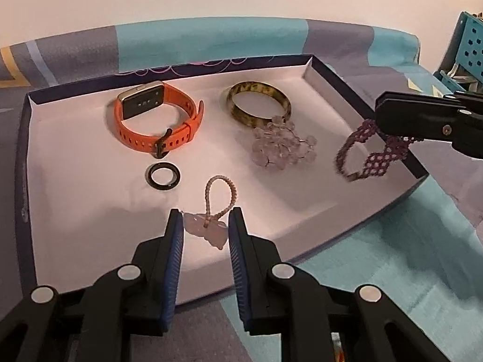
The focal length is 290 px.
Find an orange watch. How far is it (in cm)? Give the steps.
Location: (143, 99)
Edge pixels: (116, 99), (193, 137)
Size in pixels = √((193 − 116)² + (137 − 99)²) = 86 px
Real size ≈ 6.8 cm
Depth = focal length × real size ÷ size in pixels = 290 × 6.8 ÷ 86 = 22.9 cm
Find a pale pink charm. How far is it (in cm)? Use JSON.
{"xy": [215, 232], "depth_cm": 12.9}
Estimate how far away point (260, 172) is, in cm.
21.3
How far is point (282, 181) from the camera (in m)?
0.210
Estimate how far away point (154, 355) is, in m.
0.120
